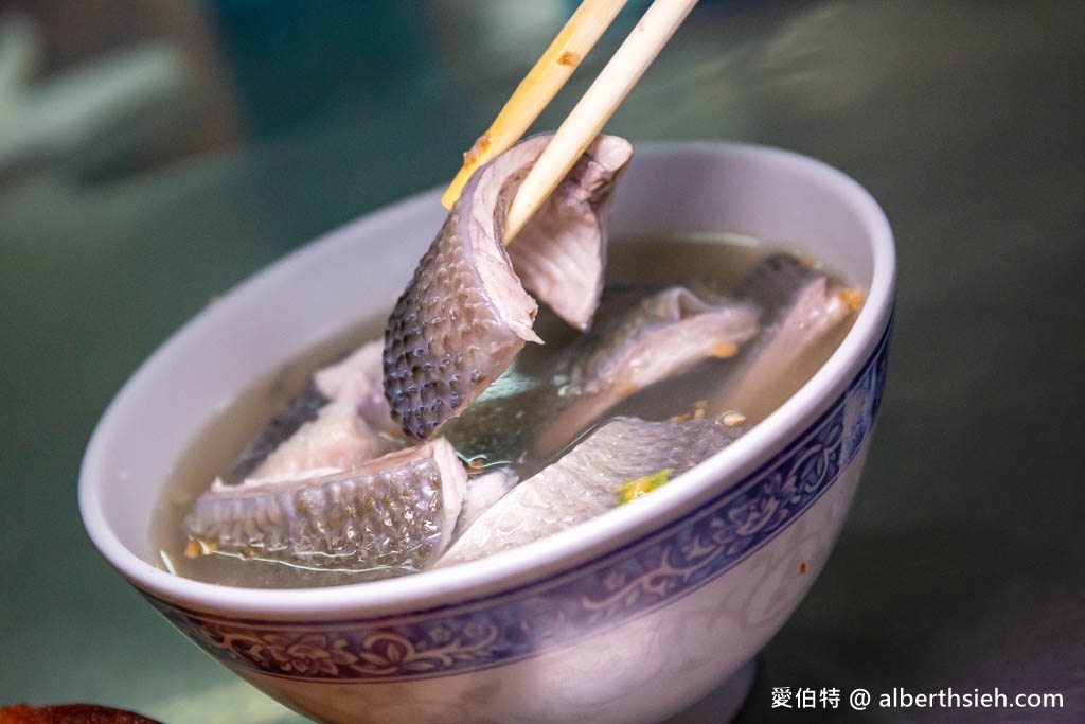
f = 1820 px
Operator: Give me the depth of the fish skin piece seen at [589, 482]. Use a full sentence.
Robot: Along the camera's viewing axis, the fish skin piece seen at [589, 482] is 12.2 inches out.
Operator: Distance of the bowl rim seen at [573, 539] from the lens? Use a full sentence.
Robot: From where the picture was taken, the bowl rim seen at [573, 539] is about 10.6 inches away.
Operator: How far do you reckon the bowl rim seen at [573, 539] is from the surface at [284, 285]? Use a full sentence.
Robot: The real-world distance between the bowl rim seen at [573, 539] and the surface at [284, 285] is approximately 6.1 inches.
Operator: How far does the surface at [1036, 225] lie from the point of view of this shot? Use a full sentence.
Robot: The estimated depth of the surface at [1036, 225] from the camera is 17.2 inches.
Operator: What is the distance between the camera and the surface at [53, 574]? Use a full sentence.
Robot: The surface at [53, 574] lies at roughly 17.9 inches from the camera.
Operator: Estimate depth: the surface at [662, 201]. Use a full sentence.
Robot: From the viewpoint of this photo, the surface at [662, 201] is 16.0 inches away.
